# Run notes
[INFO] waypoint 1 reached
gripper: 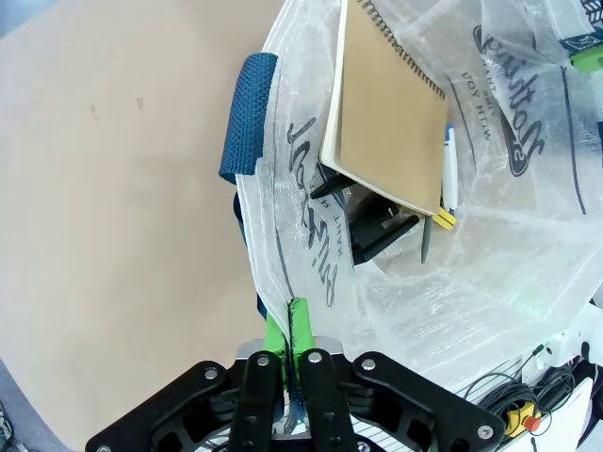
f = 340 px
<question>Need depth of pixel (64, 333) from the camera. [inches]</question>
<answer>14</answer>
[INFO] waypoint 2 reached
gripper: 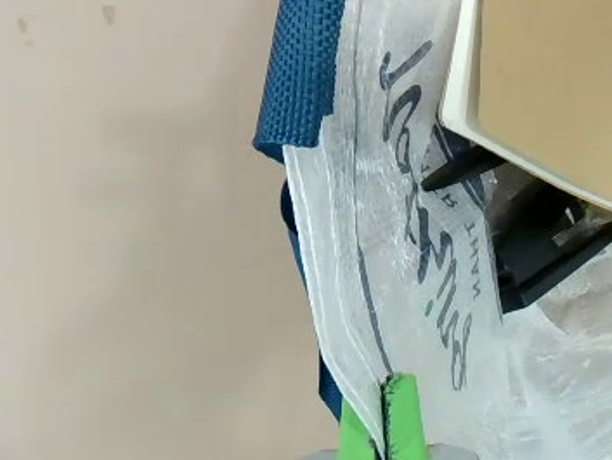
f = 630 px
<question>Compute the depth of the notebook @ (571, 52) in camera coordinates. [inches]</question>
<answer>9</answer>
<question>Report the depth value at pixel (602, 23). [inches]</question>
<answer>10</answer>
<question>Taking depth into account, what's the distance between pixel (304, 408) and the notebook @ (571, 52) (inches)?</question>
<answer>10</answer>
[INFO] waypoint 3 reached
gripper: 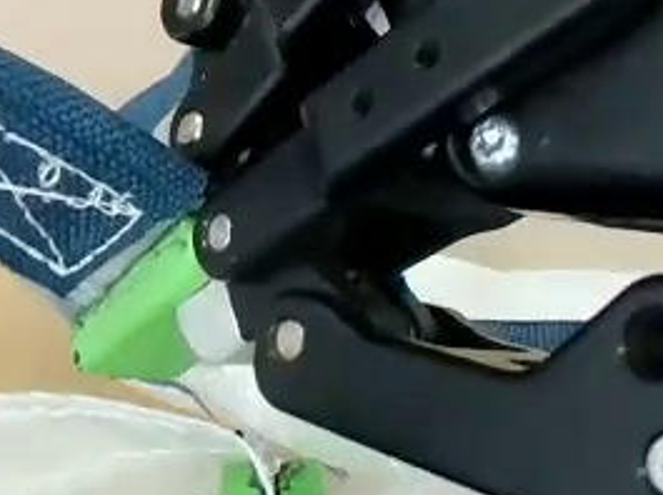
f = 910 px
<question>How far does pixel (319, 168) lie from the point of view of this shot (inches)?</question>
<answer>4</answer>
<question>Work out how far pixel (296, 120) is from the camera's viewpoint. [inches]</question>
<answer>4</answer>
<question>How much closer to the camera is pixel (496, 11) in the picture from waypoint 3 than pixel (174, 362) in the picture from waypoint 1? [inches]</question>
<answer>12</answer>
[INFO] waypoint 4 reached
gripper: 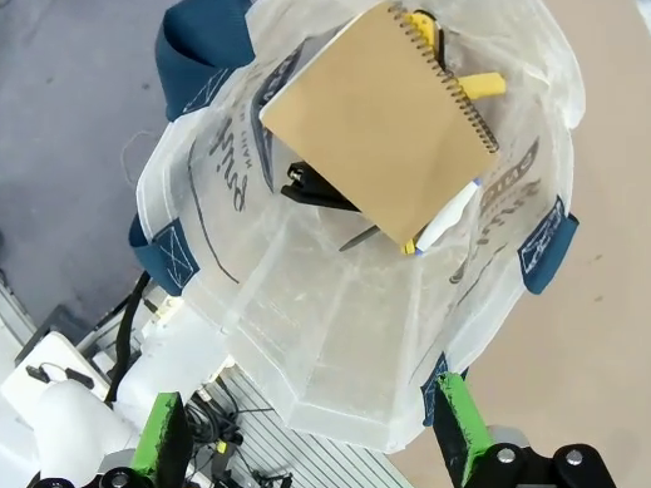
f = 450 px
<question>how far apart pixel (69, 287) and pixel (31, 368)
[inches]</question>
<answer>43</answer>
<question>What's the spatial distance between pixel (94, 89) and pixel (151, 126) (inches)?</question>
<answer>12</answer>
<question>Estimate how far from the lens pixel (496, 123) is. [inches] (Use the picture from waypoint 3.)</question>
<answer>3</answer>
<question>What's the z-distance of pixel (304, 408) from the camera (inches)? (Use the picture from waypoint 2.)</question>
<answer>15</answer>
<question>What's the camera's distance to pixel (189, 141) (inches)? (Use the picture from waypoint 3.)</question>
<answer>4</answer>
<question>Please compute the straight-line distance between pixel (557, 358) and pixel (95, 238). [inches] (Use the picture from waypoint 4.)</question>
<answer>72</answer>
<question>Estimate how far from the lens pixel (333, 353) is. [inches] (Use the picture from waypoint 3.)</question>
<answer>4</answer>
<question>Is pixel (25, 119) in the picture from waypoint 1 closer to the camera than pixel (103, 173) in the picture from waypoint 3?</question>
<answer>no</answer>
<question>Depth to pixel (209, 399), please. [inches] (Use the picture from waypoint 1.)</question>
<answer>4</answer>
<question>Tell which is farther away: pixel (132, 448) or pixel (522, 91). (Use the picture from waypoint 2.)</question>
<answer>pixel (132, 448)</answer>
